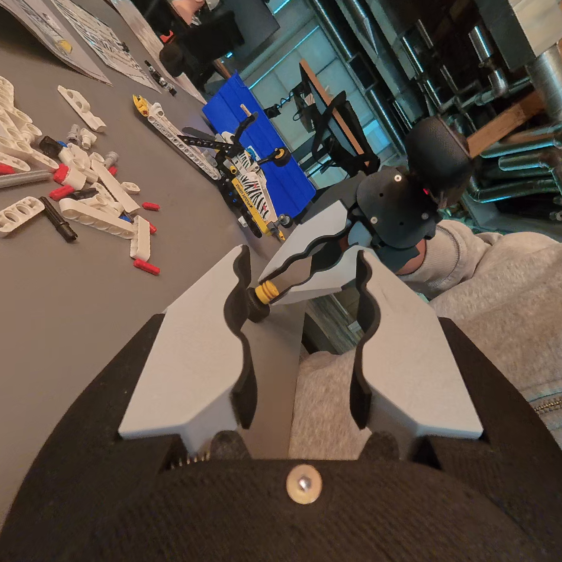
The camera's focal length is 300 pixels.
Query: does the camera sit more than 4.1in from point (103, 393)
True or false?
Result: False
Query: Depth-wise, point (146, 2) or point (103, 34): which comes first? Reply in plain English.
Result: Weighing point (146, 2) against point (103, 34) for camera distance, the nearer is point (103, 34).
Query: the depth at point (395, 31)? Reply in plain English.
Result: Measured from the camera, point (395, 31) is 152.5in away.
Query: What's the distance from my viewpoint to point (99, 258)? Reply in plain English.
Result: Point (99, 258) lies at roughly 6.5in from the camera.
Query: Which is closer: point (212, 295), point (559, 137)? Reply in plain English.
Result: Of point (212, 295) and point (559, 137), the one in front from the camera's view is point (212, 295).
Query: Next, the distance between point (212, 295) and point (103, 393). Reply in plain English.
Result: The Euclidean distance from point (212, 295) to point (103, 393) measures 1.6in.
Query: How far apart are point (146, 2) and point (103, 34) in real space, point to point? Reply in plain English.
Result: Going straight from point (146, 2) to point (103, 34) covers 97.8in.
